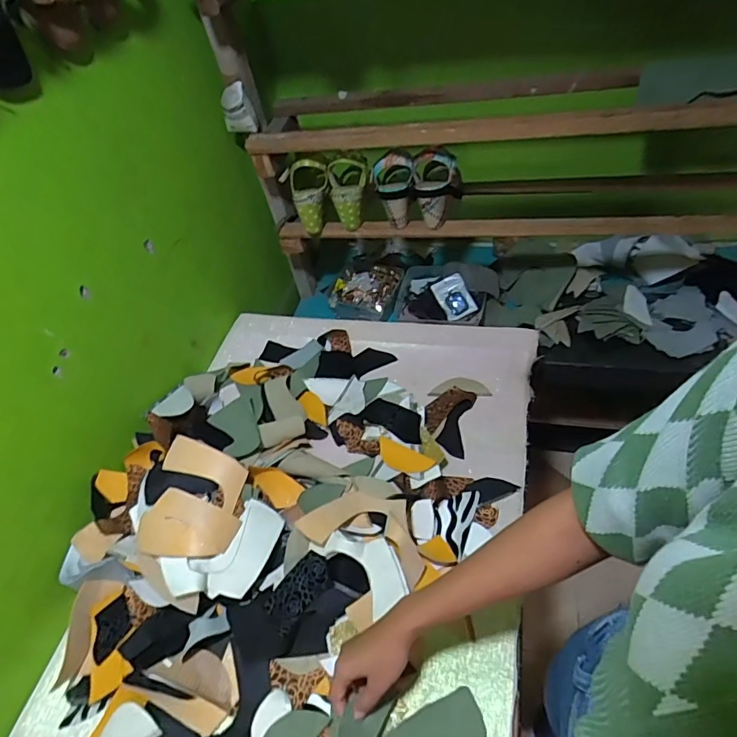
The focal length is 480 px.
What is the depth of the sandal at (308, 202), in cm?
99.2
